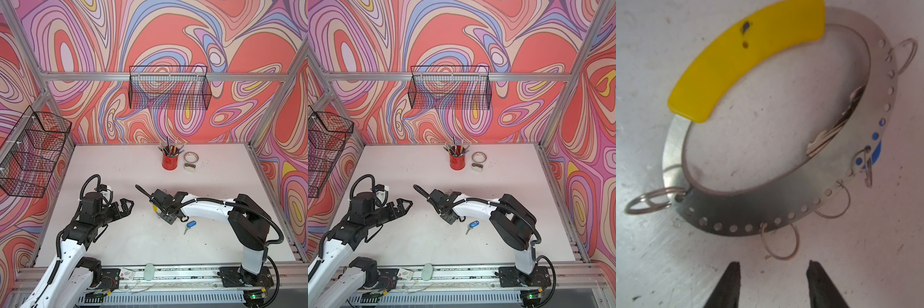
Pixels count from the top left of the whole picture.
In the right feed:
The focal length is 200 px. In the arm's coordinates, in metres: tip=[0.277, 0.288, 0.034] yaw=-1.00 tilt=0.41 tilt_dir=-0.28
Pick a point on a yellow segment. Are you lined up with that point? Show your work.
Yellow segment: pixel (743, 59)
Going straight down, the gripper lands at: (756, 244)
Offset right in the picture: about -0.006 m
Offset up in the picture: about 0.092 m
Picture right, in the arm's axes = (cos(yaw), sin(yaw)) = (cos(-1.00), sin(-1.00)) = (0.540, -0.841)
Picture up, in the arm's axes = (-sin(yaw), cos(yaw)) = (0.841, 0.540)
Move = offset right * picture right + offset up * picture up = -0.006 * (0.540, -0.841) + 0.092 * (0.841, 0.540) = (0.074, 0.055) m
Goal = tip + move = (0.277, 0.288) + (0.074, 0.055) = (0.351, 0.343) m
Length of the move = sqrt(0.074^2 + 0.055^2) = 0.092 m
Lined up (within 0.02 m)? 0.092 >= 0.02, so no
